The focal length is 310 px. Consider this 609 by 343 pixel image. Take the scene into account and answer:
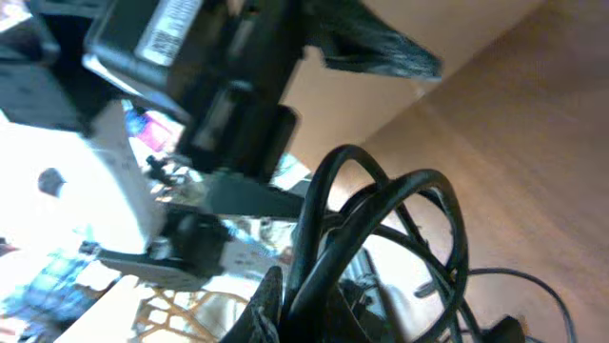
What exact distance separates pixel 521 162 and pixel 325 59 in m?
0.56

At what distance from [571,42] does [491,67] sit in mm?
157

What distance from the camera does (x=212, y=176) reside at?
0.16 metres

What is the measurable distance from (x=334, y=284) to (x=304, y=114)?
84.3cm

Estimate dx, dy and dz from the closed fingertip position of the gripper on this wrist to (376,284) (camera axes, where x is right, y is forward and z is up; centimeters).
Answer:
(15.3, 53.6, -19.8)

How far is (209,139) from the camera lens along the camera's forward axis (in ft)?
0.52

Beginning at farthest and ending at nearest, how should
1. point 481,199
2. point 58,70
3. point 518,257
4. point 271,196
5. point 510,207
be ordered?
point 481,199
point 510,207
point 518,257
point 58,70
point 271,196

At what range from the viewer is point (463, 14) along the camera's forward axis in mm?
800

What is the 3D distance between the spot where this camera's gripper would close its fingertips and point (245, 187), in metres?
0.07

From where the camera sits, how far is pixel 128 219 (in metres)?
0.31

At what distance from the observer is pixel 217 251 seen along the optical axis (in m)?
0.39

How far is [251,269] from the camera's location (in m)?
0.40

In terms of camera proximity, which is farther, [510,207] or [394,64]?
[510,207]

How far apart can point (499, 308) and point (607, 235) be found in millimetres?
180

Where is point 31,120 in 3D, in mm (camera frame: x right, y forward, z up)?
(-189, 214, 35)

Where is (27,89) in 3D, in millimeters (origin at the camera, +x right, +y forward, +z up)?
(-173, 193, 51)

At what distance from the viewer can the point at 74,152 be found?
23.9 centimetres

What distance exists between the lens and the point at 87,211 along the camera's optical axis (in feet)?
0.99

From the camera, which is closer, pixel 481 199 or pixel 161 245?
pixel 161 245

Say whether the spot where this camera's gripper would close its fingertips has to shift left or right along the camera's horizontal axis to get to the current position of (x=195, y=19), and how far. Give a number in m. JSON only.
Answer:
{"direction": "left", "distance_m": 0.034}

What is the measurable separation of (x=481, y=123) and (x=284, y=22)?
69.1 cm

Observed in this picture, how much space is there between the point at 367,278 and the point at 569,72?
0.59m

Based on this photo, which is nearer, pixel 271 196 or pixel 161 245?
pixel 271 196

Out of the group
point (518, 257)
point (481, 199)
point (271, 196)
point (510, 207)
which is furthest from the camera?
point (481, 199)

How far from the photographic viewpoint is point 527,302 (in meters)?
0.45

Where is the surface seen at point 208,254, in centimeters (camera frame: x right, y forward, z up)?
(-11.4, 37.8, -10.3)

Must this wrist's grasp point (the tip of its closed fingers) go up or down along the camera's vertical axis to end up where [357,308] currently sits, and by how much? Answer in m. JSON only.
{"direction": "down", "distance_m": 0.186}
